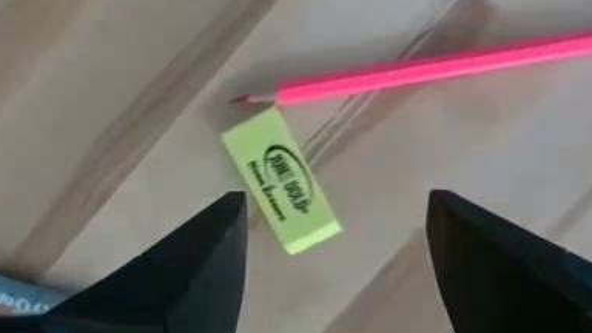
**Question:** For a 0.82 cm opening, is the yellow eraser narrow enough? True or false?
**Answer:** false

**Question:** The length of the yellow eraser is what? (Unit: cm)
**Answer:** About 4.8 cm, I think.

**Question:** Give the depth of the yellow eraser relative to the camera. (Unit: cm)
**Answer:** About 16.0 cm.

